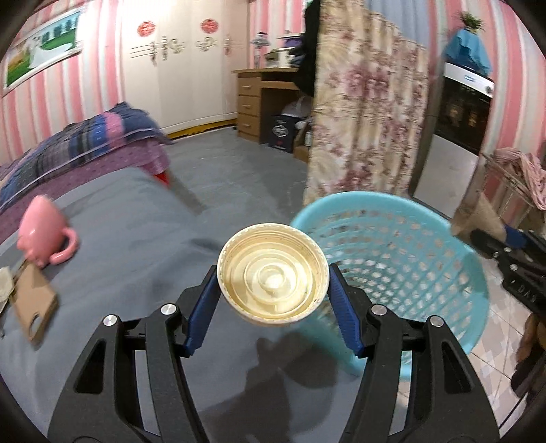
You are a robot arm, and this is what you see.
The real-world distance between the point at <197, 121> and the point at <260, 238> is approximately 254.6cm.
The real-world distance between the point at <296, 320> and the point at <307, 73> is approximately 137.9cm.
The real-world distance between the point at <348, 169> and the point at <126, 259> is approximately 69.8cm.
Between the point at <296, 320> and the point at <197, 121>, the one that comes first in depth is the point at <296, 320>.
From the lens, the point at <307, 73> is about 108.1cm away.
